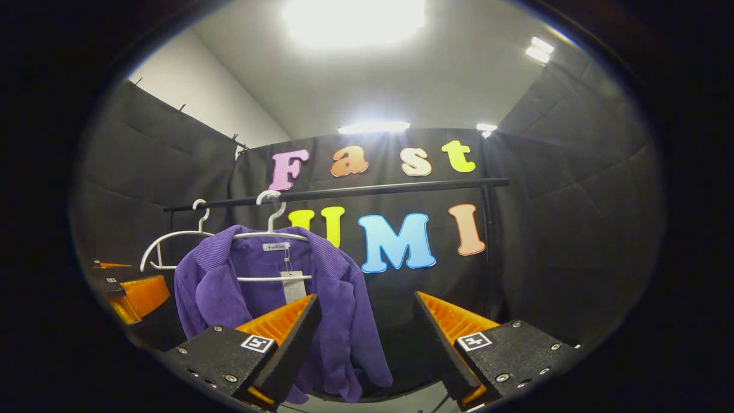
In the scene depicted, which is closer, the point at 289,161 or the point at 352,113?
the point at 289,161

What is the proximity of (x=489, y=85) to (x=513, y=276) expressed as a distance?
2.46 meters

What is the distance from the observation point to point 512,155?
0.76 m

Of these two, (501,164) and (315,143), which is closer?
(501,164)

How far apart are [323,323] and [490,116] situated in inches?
126.36

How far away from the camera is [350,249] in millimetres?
893

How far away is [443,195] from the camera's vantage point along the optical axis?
3.119 ft

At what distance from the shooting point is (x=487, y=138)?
99.0 centimetres

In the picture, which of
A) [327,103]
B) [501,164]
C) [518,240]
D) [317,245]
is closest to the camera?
[317,245]

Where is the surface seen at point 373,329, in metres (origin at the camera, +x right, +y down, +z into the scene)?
(0.015, 0.337, 0.382)

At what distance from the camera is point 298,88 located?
1815 millimetres

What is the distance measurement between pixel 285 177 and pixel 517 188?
1.30m

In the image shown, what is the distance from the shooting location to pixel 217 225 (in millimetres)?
921

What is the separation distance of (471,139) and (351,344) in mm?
1356

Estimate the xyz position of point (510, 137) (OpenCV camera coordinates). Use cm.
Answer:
(76.6, -42.3, 76.3)

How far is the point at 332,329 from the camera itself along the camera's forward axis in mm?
329

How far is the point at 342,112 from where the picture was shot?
7.676 feet

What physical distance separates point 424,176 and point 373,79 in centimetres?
163.7

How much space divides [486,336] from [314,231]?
37.73 inches

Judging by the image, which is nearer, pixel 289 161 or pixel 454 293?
pixel 454 293

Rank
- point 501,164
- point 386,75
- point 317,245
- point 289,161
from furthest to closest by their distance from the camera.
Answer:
point 386,75
point 289,161
point 501,164
point 317,245

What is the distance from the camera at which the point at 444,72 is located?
1.55 m

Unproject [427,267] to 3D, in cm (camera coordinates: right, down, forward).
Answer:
(27.3, 31.2, 81.0)
